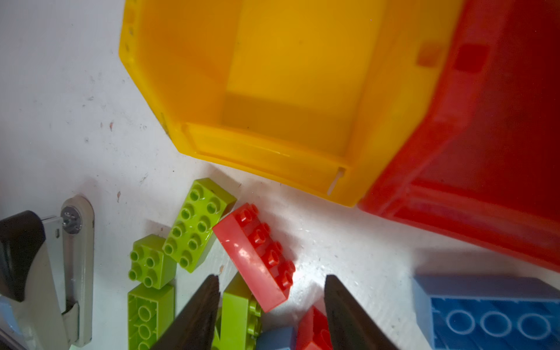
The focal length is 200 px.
Q: If the gripper stays where it is, which is closer to its fingertips, the green brick at x=150, y=303 or the red lego at x=267, y=271?
[A] the green brick
[B] the red lego
A: [B] the red lego
Q: Without touching the camera, which way should the blue brick at x=496, y=312 be moved sideways so that it's centred horizontally in the frame?
[A] right
[B] left
A: [B] left
Q: Choose down or up: on screen, which way is the blue brick at x=496, y=312 from the yellow container at x=288, y=90?
[A] down
[B] up
A: [A] down
